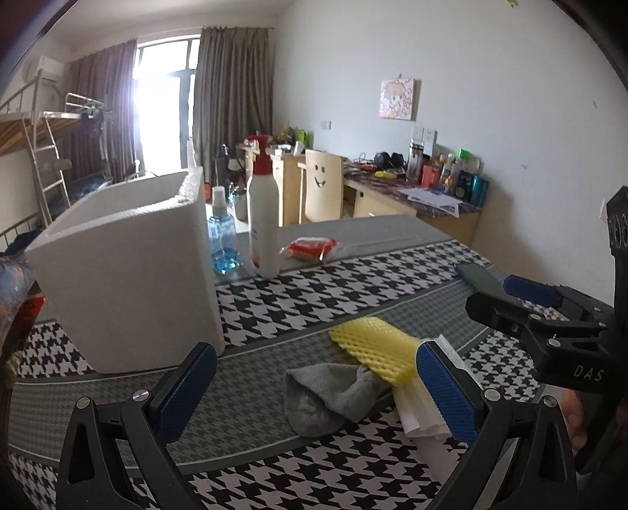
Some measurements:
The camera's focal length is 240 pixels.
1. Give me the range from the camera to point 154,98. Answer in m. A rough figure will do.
2.06m
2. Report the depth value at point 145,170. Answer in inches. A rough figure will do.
100in
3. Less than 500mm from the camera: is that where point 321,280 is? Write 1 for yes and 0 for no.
1
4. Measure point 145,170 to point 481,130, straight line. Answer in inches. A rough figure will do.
145in
